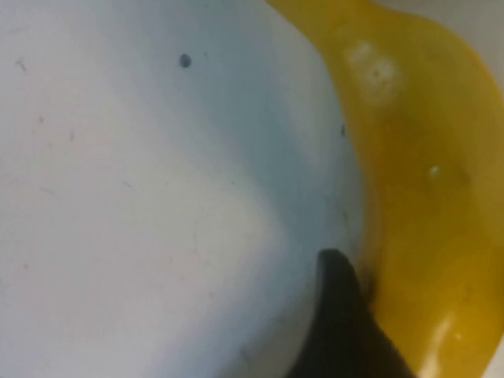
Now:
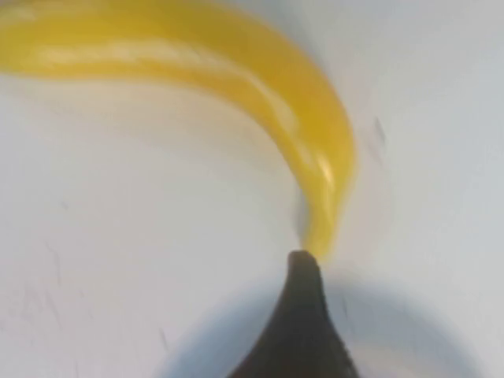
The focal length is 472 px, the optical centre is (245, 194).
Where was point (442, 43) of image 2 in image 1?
out of view
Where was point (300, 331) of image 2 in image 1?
on the gripper
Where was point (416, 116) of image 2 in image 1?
out of view
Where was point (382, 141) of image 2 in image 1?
out of view
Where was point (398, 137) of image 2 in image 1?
out of view
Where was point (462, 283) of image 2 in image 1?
out of view
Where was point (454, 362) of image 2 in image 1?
out of view
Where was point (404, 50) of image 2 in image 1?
out of view
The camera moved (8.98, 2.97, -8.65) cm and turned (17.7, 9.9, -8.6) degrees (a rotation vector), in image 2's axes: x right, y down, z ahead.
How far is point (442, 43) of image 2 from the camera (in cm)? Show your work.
In image 1: out of view, so can't triangulate
Depth by eye: about 23.3 cm
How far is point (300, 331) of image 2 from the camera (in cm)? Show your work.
In image 1: it moves with the camera, so can't triangulate
Depth by eye: about 7.8 cm
